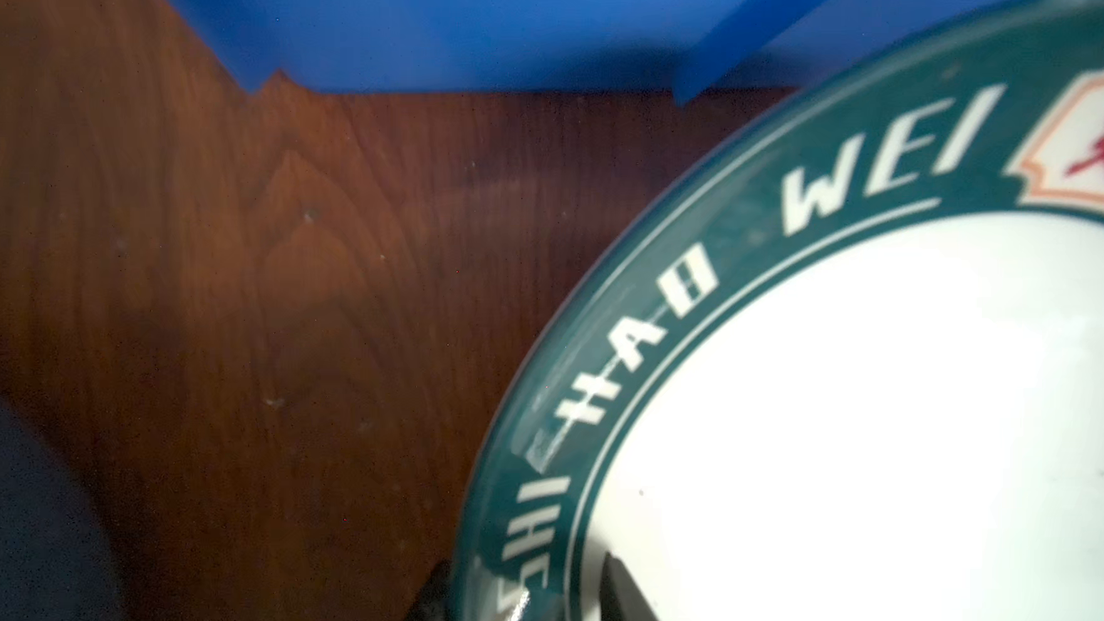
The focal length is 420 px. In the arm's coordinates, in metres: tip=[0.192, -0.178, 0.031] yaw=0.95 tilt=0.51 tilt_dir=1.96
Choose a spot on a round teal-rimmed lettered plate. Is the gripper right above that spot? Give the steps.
Round teal-rimmed lettered plate: pixel (822, 410)
Where the gripper would land: (527, 581)
Error right in the picture ≈ 0.062 m
Error up in the picture ≈ 0.036 m
Picture right, in the arm's axes = (cos(yaw), sin(yaw)) = (cos(0.95), sin(0.95)) = (0.582, 0.813)
Picture up, in the arm's axes = (-sin(yaw), cos(yaw)) = (-0.813, 0.582)
Move = error right × picture right + error up × picture up = 0.062 × (0.582, 0.813) + 0.036 × (-0.813, 0.582) = (0.007, 0.071) m
Target = tip + move = (0.192, -0.178) + (0.007, 0.071) = (0.199, -0.107) m
Distance to move = √(0.007² + 0.071²) = 0.071 m
Lined up (within 0.02 m)? 0.071 ≥ 0.02, so no
